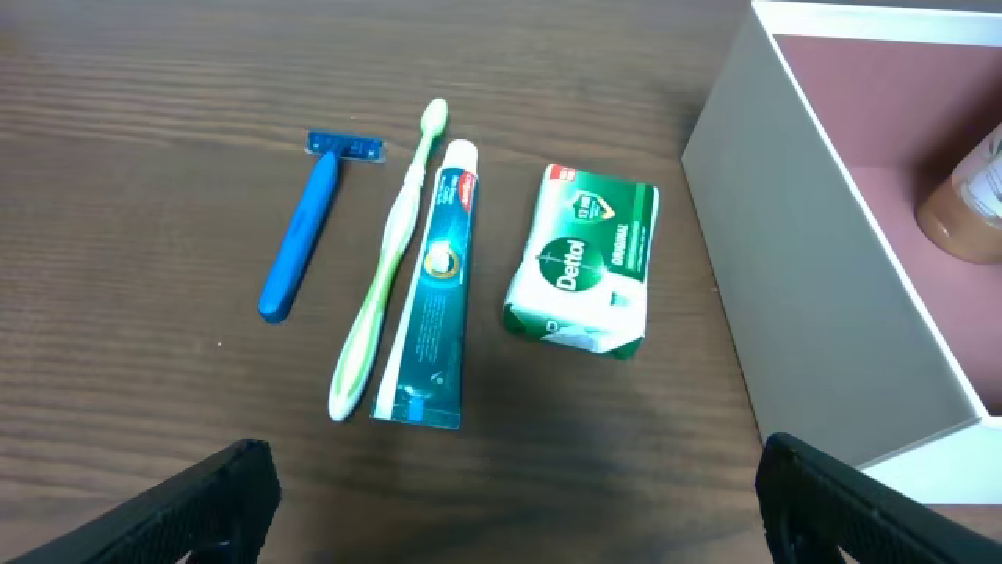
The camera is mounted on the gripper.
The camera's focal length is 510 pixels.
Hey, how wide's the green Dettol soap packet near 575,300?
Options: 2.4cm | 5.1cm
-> 5.1cm
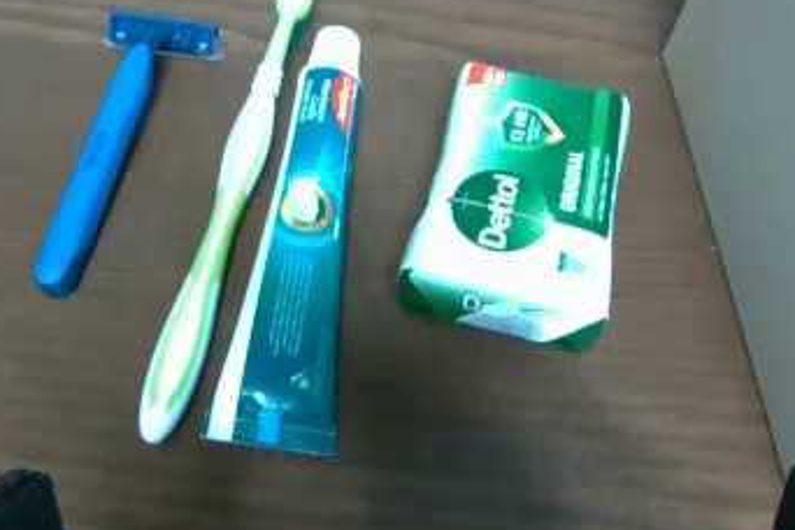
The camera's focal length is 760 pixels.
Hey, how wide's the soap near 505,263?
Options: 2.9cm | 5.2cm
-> 5.2cm
